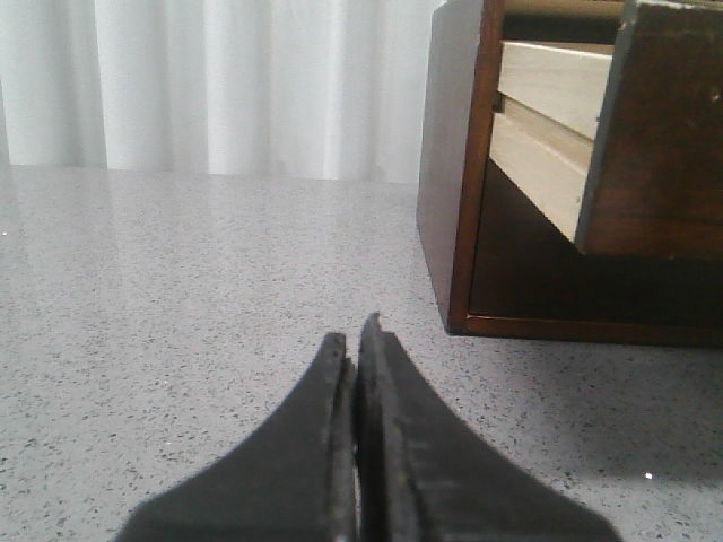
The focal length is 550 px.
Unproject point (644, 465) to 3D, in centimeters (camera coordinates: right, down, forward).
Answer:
(12.5, 9.8, 24.8)

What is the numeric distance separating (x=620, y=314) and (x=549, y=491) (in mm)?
317

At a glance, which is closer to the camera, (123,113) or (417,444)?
(417,444)

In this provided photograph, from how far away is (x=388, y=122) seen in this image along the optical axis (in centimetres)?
73.9

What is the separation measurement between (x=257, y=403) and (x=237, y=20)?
555mm

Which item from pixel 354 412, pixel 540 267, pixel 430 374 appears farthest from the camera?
pixel 540 267

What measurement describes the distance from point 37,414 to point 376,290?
0.227 m

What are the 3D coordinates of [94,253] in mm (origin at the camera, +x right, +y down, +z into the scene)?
(-224, 6, 466)

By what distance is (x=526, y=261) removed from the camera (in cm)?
33.7

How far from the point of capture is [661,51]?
0.523ft

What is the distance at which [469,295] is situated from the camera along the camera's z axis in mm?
346

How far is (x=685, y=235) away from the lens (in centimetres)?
17.8

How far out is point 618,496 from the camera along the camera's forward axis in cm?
23.1

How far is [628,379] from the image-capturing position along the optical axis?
0.313 metres

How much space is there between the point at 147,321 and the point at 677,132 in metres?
0.309

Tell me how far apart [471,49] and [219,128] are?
1.622 feet

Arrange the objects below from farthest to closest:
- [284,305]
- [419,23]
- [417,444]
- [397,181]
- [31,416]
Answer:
1. [397,181]
2. [419,23]
3. [284,305]
4. [31,416]
5. [417,444]

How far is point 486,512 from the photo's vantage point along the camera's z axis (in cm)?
5.7

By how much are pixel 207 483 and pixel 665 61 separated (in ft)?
0.538

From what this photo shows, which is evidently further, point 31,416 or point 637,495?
point 31,416

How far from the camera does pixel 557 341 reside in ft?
1.152

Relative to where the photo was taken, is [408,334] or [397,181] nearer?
[408,334]

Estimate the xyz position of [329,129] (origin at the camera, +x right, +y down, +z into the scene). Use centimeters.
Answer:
(-4.4, -15.6, 74.1)
